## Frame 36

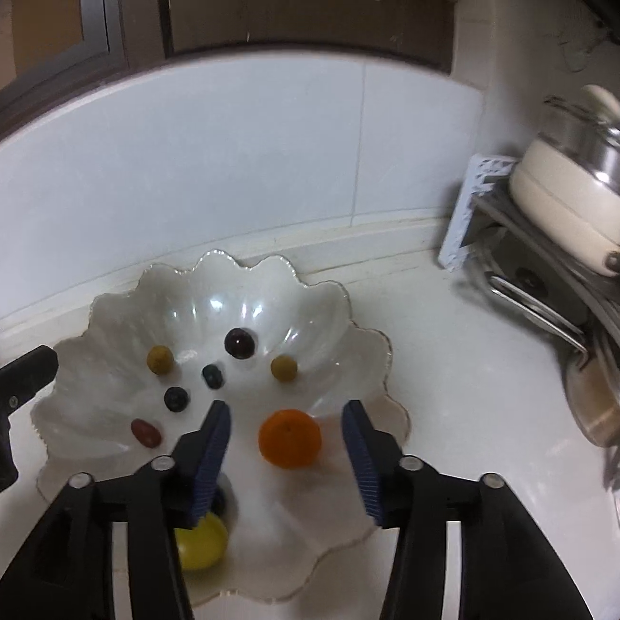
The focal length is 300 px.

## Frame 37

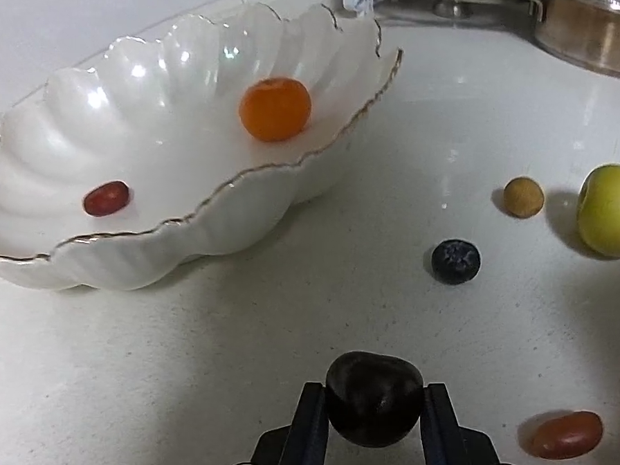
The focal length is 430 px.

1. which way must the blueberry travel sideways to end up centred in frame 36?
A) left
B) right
B) right
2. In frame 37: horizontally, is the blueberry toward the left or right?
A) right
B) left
A) right
